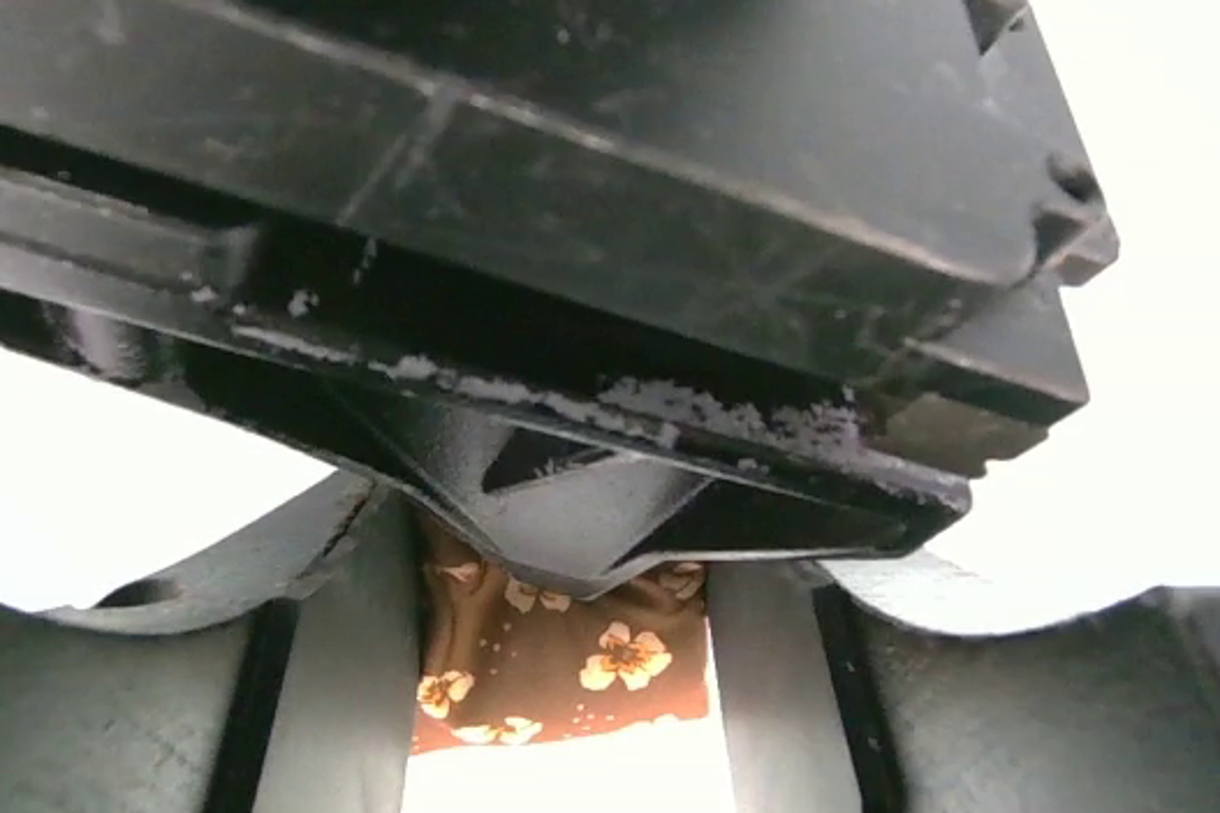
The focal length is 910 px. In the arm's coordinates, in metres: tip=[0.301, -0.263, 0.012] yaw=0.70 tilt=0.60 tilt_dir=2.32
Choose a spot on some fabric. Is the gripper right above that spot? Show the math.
Fabric: pixel (528, 663)
Going straight down, the gripper lands at: (568, 425)
Offset right in the picture ~ -0.004 m
Offset up in the picture ~ -0.019 m
Picture right, in the arm's axes = (cos(yaw), sin(yaw)) = (cos(0.70), sin(0.70)) = (0.765, 0.644)
Picture up, in the arm's axes = (-sin(yaw), cos(yaw)) = (-0.644, 0.765)
Move = offset right * picture right + offset up * picture up = -0.004 * (0.765, 0.644) + (-0.019) * (-0.644, 0.765) = (0.009, -0.017) m
Target = tip + move = (0.301, -0.263) + (0.009, -0.017) = (0.310, -0.280) m
Length of the move = sqrt(0.009**2 + (-0.017)**2) = 0.019 m
Lined up (within 0.02 m)? 0.019 < 0.02, so yes
